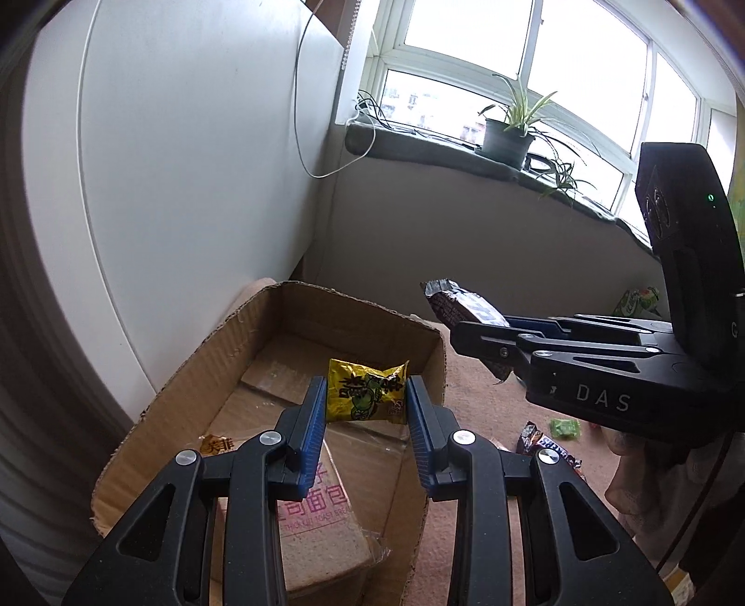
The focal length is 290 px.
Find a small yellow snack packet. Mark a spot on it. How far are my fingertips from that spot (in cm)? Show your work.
Where the fingertips would meet: pixel (366, 384), depth ≈ 13.1 cm
Small yellow snack packet: pixel (361, 392), depth ≈ 11.5 cm
Forward = object depth - fingertip depth = 11.5 - 13.1 = -1.6 cm
Right of the fingertips ≈ -0.2 cm
Down from the fingertips ≈ -0.1 cm
Total distance = √(forward² + right² + down²) = √((-1.6)² + (-0.2)² + (-0.1)²) = 1.6 cm
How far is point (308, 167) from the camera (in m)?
0.52
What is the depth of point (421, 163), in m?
0.61
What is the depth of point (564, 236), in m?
0.66
